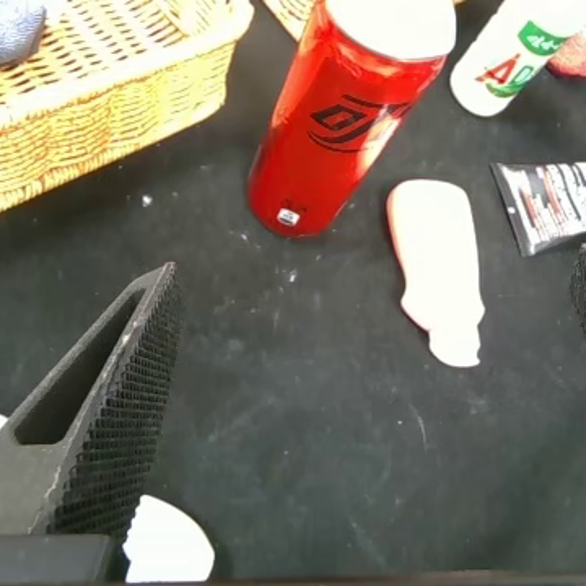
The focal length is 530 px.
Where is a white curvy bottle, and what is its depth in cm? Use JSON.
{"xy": [430, 210], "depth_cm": 32.3}
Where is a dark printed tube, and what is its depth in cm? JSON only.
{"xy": [575, 197], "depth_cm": 38.3}
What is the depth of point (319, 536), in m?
0.25
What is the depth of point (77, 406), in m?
0.08
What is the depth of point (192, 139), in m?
0.31
